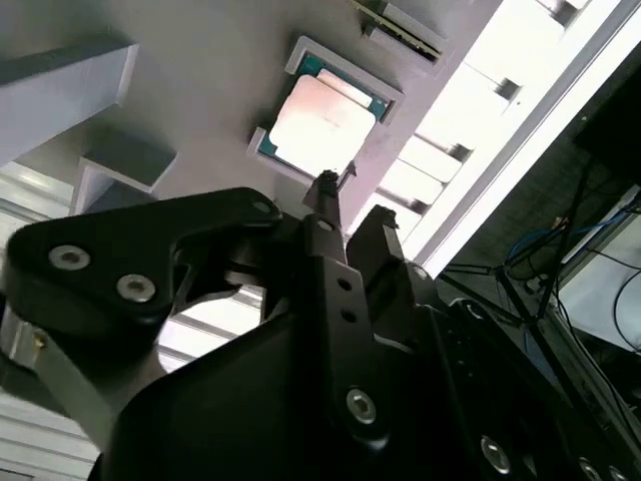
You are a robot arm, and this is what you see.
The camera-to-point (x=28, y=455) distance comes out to 0.40 m.
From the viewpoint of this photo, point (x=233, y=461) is 0.05 m away.
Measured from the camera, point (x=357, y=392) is 0.07 m away.
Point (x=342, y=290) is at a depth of 0.09 m.
